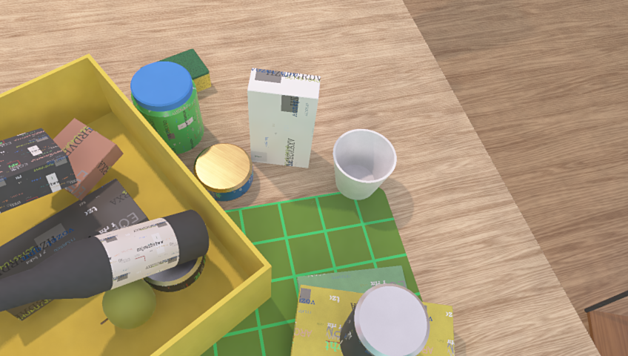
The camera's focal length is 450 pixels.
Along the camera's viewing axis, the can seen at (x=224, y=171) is 648 mm out.
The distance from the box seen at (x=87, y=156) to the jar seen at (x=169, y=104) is 127 mm.
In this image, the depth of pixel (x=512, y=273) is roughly 645 mm.
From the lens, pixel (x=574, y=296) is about 1392 mm away.
